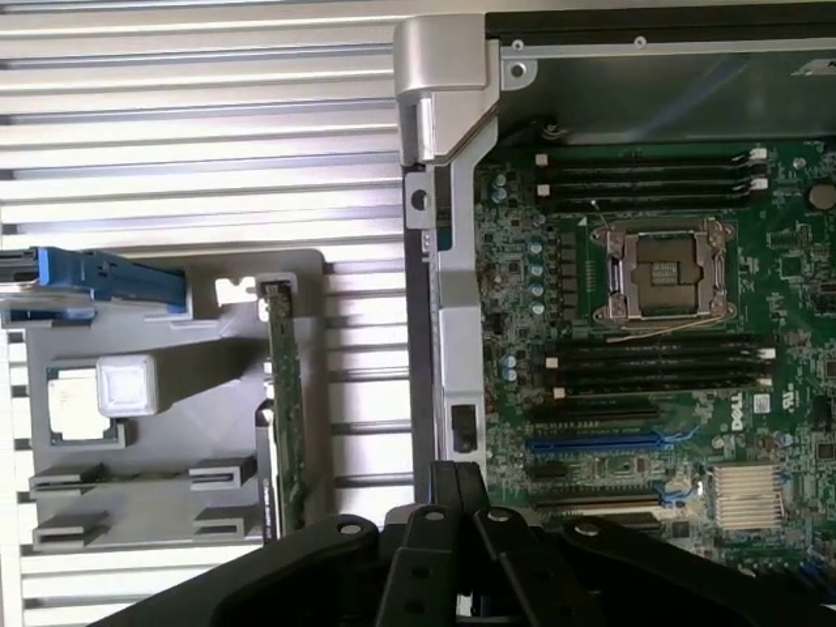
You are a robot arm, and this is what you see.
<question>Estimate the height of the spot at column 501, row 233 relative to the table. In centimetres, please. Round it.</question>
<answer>2</answer>
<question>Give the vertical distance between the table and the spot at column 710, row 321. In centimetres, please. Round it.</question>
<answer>2</answer>
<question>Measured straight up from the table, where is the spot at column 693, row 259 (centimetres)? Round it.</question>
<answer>2</answer>
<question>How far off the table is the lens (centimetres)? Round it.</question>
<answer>38</answer>
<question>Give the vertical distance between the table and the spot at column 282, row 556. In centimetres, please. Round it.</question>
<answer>28</answer>
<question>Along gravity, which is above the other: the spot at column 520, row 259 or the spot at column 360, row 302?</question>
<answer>spot at column 520, row 259</answer>
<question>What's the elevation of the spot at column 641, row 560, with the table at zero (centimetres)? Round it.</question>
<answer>28</answer>
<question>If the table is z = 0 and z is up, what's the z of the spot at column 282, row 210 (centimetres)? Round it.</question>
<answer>0</answer>
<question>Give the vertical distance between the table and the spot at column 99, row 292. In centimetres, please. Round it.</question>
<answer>13</answer>
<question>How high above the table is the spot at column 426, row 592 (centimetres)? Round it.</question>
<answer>30</answer>
